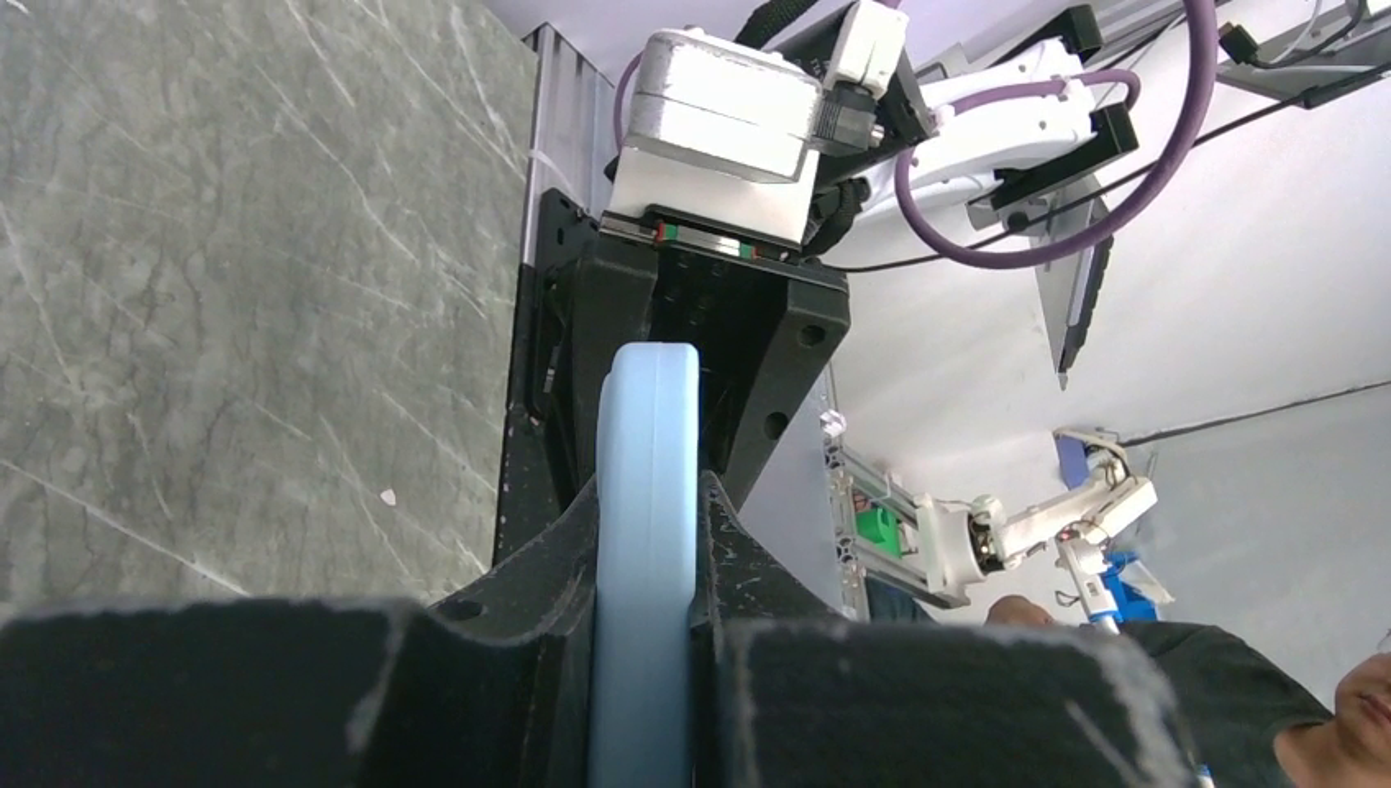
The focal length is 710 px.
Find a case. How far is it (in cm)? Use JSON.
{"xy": [645, 493], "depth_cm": 8.8}
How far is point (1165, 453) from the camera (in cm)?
234.9
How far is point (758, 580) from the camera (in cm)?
8.7
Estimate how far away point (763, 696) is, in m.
0.03
